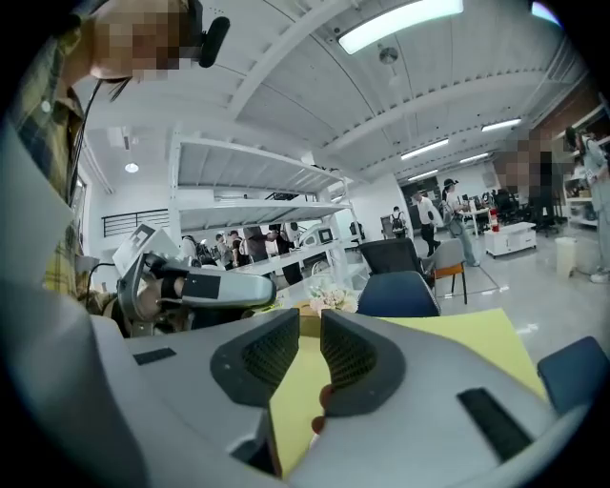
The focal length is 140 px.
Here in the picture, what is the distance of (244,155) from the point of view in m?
0.963

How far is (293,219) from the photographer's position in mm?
1869

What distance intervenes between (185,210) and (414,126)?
4.049 m

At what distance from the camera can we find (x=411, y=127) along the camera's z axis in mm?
2239

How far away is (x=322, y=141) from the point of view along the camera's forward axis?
2.566 m

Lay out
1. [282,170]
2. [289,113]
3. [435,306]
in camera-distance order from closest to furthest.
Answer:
[435,306], [282,170], [289,113]

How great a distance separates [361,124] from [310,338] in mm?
3169

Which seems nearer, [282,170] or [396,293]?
[396,293]

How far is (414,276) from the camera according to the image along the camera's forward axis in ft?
2.128

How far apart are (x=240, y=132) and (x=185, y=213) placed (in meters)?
1.548

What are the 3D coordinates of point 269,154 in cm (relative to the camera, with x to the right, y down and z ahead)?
(-32.2, -71.0, 106.7)

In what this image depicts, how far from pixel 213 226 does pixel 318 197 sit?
1704mm

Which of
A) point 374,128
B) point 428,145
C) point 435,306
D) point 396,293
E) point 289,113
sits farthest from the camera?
point 428,145

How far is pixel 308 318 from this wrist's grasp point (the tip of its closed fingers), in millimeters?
430

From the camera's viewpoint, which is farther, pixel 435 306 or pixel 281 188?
pixel 281 188

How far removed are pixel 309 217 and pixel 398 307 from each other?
5.578ft

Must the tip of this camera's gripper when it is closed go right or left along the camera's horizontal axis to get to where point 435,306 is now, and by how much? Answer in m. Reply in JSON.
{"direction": "right", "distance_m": 0.588}

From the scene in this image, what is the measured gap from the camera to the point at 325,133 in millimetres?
2347

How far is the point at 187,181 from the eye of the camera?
1.004 meters

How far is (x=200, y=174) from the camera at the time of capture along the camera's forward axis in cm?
99.1

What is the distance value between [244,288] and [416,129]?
4.174 m

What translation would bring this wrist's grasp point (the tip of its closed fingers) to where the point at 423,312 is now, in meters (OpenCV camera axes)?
(0.535, 0.274, 0.411)

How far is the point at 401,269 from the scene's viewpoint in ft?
3.374

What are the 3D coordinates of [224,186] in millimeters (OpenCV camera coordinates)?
(-863, -563, 1315)

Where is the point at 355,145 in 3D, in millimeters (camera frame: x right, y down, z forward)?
(1093, -2197, 2878)

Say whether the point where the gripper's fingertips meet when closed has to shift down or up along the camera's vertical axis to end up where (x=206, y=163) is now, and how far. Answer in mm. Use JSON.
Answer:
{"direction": "up", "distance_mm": 641}

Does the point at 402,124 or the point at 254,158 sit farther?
the point at 402,124
